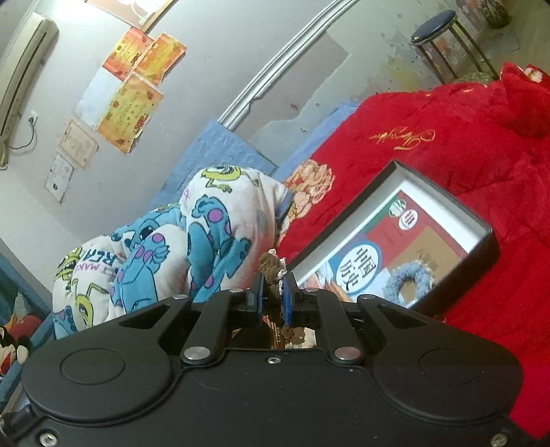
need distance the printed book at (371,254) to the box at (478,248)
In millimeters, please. 170
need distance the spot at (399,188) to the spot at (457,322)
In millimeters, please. 225
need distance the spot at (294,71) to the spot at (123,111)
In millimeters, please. 916
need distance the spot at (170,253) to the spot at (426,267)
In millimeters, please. 540
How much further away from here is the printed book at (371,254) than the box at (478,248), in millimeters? 163
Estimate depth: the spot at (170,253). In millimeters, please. 580
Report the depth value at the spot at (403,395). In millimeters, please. 38
